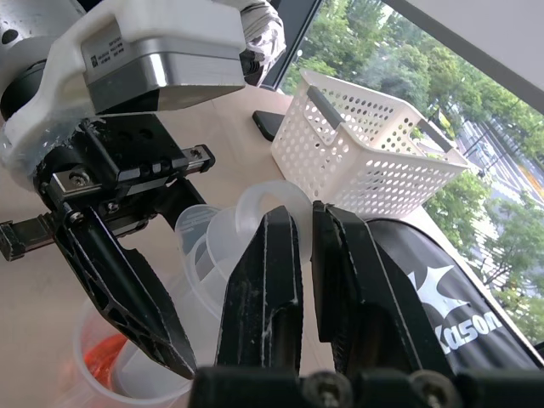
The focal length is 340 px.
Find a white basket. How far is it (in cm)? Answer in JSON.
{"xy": [342, 144], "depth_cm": 36.9}
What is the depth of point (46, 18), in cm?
14.5
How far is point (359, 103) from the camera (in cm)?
50.4
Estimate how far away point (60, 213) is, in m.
0.129
